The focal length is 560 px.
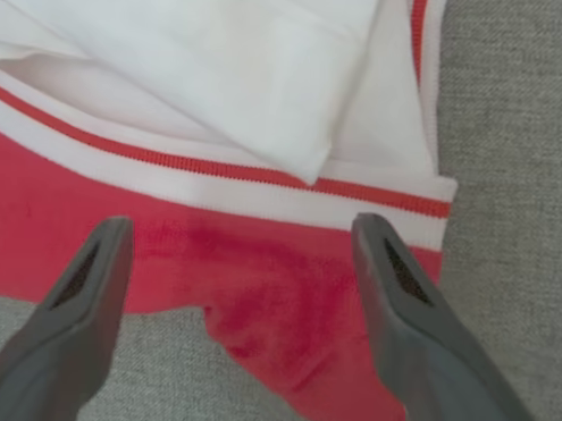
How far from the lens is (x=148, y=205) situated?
14.6cm

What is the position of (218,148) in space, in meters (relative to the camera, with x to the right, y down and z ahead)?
(-0.016, -0.016, 0.137)

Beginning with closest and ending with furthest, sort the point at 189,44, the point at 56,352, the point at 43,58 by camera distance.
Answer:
the point at 56,352, the point at 189,44, the point at 43,58

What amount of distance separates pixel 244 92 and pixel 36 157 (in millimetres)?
68

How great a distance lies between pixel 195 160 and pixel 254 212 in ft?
0.065

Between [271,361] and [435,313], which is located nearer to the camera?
[435,313]

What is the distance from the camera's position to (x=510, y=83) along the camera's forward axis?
0.454 feet

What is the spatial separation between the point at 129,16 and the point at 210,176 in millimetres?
41

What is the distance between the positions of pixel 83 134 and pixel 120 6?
0.035 m

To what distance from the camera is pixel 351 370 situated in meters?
0.136

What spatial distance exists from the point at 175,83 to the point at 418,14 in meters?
0.059

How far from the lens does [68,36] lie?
0.131 meters

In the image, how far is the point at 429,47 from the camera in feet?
0.436

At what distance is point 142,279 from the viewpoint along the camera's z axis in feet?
0.490

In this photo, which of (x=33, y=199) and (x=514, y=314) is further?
(x=33, y=199)

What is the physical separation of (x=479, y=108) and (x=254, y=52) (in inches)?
2.28

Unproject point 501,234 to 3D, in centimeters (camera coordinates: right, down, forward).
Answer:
(5.3, 0.6, 13.7)

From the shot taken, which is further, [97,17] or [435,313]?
[97,17]

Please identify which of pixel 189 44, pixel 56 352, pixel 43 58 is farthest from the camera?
pixel 43 58

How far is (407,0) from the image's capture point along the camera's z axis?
13.1cm

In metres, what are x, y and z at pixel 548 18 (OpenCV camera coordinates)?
(0.065, -0.047, 0.137)

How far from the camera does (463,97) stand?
0.461 ft

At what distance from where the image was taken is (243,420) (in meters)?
0.148
